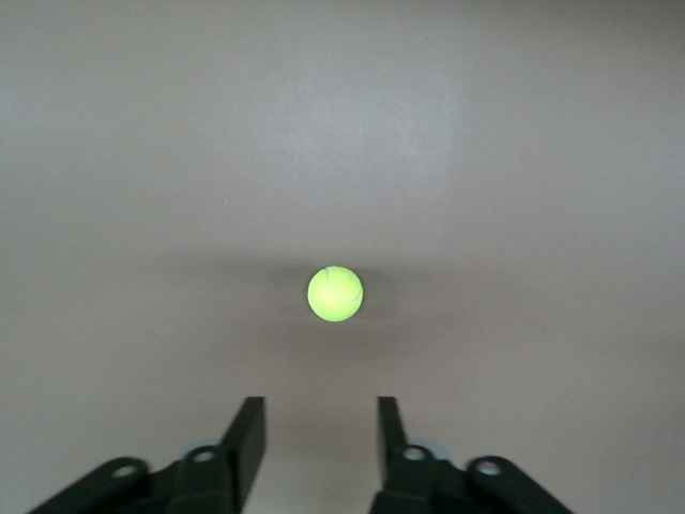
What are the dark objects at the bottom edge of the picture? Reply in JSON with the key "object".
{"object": "gripper fingers"}
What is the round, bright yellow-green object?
It is a tennis ball.
Please give distance of the ball at (336,295) from the spot at pixel (279,69).
About 26.8cm, straight-line.
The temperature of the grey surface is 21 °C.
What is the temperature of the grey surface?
The grey surface is at 21 °C.
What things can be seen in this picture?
A tennis ball on a plain grey surface and two black gripper fingers are in view.
